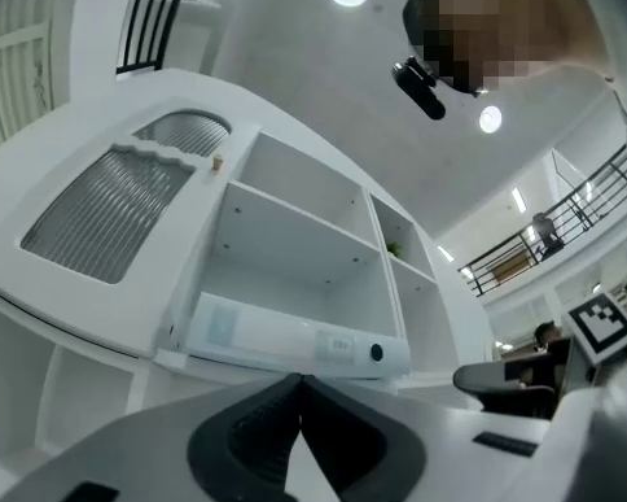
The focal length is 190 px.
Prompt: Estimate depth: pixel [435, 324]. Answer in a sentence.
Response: Looking through the camera, pixel [435, 324] is about 55.5 centimeters away.

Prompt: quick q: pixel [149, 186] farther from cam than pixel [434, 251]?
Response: no

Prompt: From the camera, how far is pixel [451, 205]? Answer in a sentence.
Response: Along the camera's viewing axis, pixel [451, 205] is 378.1 centimeters out.

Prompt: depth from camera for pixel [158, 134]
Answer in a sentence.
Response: Pixel [158, 134] lies at roughly 32.4 centimeters from the camera.

